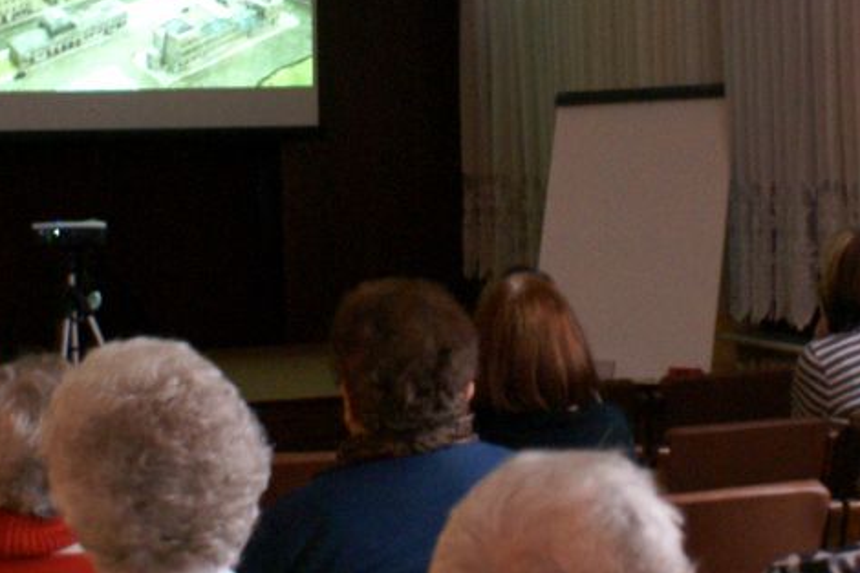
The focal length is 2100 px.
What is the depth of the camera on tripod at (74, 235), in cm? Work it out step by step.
Edges: (32, 233), (108, 231)
Actual size: about 30.1 cm
Size in the image = sqrt((108 - 32)^2 + (233 - 231)^2) = 76 px
Depth = focal length * actual size / size in the image = 2100 * 30.1 / 76 = 831.7 cm
